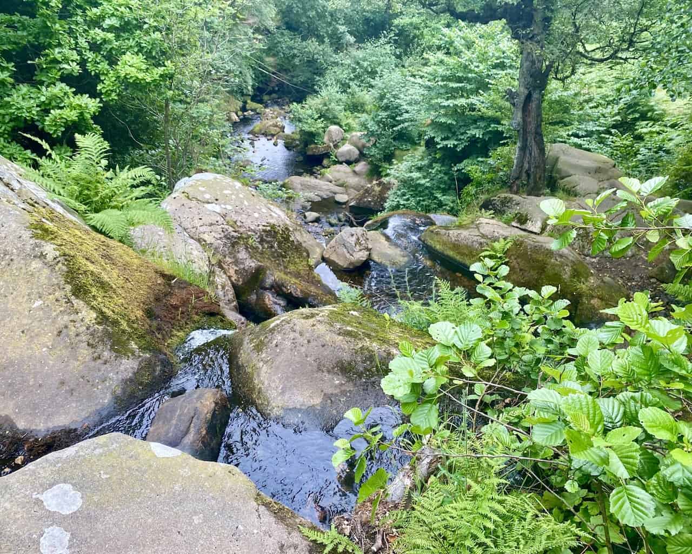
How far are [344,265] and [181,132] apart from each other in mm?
4296

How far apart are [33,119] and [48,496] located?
246 inches

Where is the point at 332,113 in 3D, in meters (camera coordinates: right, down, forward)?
(-0.54, -6.37, 16.00)

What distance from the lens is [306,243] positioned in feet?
22.6

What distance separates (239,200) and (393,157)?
755 cm

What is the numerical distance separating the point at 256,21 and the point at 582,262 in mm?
17840

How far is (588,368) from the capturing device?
127cm

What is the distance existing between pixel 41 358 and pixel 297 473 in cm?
186

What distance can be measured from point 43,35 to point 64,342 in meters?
5.60

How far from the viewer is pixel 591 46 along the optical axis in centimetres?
771

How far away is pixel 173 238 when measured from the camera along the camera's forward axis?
4.76 meters

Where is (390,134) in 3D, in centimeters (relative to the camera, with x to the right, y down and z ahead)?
(133, -425, 1226)

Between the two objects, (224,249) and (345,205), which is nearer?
(224,249)

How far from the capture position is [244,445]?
2824mm

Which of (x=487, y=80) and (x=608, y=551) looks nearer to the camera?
(x=608, y=551)

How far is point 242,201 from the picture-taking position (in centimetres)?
594

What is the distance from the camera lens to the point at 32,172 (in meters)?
4.29

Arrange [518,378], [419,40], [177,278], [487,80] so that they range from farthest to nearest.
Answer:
[419,40], [487,80], [177,278], [518,378]

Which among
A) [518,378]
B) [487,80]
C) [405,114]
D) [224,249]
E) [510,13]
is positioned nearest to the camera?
[518,378]

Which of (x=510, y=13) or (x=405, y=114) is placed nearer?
(x=510, y=13)

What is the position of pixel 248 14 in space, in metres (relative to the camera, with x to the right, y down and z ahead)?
(-4.00, -10.79, 16.92)

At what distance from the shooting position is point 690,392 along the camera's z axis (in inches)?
39.9

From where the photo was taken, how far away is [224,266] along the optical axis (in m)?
5.10
